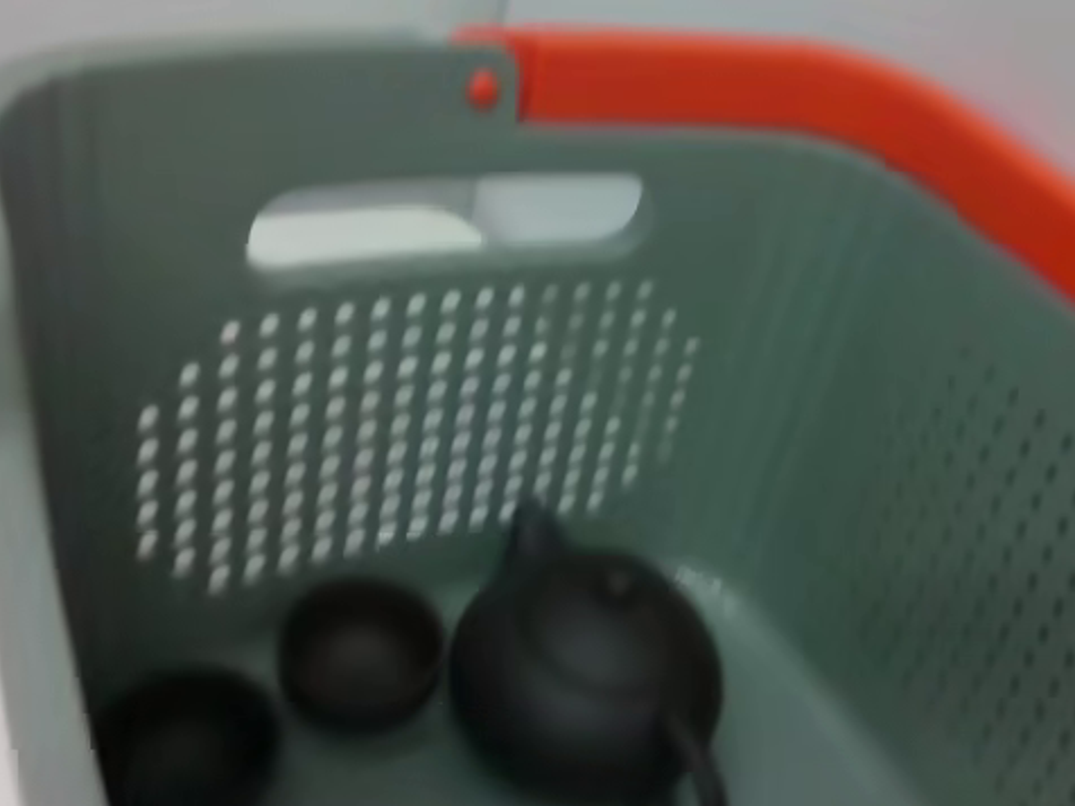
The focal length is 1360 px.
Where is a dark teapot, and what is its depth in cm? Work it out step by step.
Position in the image: (586, 673)
Opposite edges: (466, 611), (708, 738)
Size in the image = sqrt((708 - 466)**2 + (738 - 611)**2) = 273 px
Real size ~ 8.2 cm
Depth = focal length * real size / size in the image = 1360 * 8.2 / 273 = 40.8 cm
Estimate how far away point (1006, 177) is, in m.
0.382
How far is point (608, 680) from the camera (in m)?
0.389
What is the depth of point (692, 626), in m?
0.410
